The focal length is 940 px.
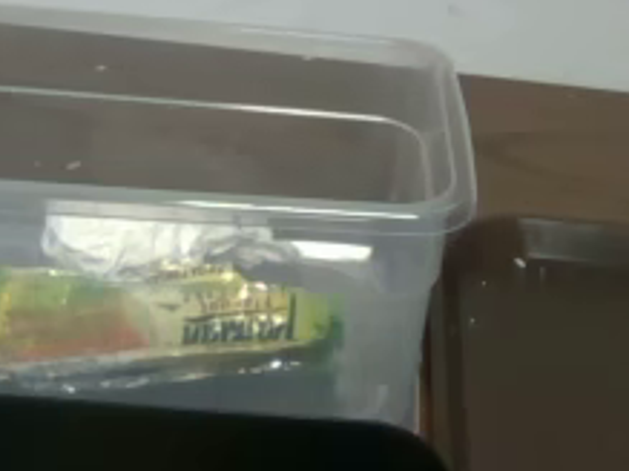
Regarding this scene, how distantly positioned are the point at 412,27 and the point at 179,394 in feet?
1.10

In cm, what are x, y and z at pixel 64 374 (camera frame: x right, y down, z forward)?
(-8.4, 4.7, 33.4)

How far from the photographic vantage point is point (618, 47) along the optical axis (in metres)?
0.57

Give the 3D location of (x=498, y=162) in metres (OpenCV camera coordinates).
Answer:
(0.102, -0.040, 0.503)

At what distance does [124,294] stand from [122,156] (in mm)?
83

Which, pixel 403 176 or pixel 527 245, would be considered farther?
pixel 527 245

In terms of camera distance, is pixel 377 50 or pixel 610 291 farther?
pixel 610 291

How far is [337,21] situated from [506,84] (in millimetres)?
115

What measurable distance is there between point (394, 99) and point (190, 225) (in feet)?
0.43

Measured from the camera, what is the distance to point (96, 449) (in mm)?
287

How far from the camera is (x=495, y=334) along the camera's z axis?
37.9 cm

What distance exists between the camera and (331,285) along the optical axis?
0.28 metres

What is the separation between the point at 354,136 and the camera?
15.25 inches

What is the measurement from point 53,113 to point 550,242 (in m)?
0.22

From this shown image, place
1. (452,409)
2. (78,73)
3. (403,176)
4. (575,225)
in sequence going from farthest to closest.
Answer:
(575,225), (78,73), (403,176), (452,409)

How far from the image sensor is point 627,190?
0.49 m

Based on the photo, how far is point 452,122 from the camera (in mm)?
306

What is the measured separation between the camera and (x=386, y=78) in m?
0.37

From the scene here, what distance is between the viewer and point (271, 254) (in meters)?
0.27

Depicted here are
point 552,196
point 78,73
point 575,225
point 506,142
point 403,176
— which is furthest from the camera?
point 506,142

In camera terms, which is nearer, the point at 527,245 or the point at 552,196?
the point at 527,245

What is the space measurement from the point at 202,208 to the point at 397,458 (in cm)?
9.3

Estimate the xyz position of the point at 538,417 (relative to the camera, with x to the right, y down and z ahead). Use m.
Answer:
(0.083, 0.067, 0.340)
